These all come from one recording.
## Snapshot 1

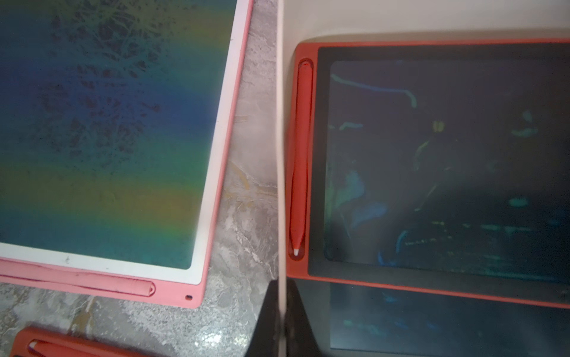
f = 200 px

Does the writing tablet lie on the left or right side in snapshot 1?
right
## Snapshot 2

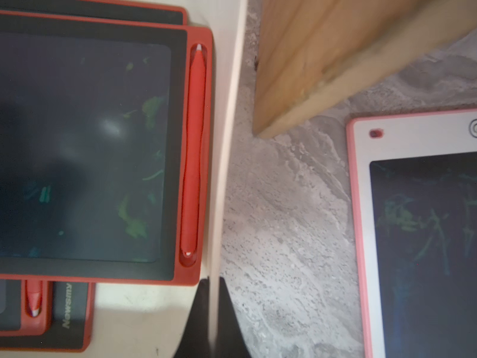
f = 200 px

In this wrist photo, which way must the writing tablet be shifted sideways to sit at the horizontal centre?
right
